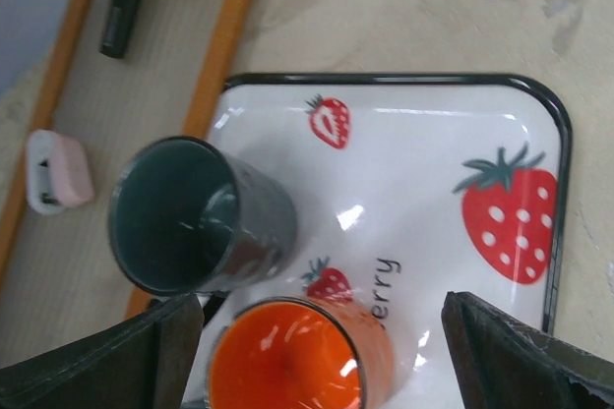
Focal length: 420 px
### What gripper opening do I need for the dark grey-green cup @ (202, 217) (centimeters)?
About 11 cm.

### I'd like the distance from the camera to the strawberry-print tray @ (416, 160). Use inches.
About 11 in.

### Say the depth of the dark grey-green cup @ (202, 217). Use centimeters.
About 32 cm.

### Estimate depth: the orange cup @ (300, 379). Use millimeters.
About 281 mm.

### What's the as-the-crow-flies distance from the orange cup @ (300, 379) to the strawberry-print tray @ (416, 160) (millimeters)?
About 165 mm.

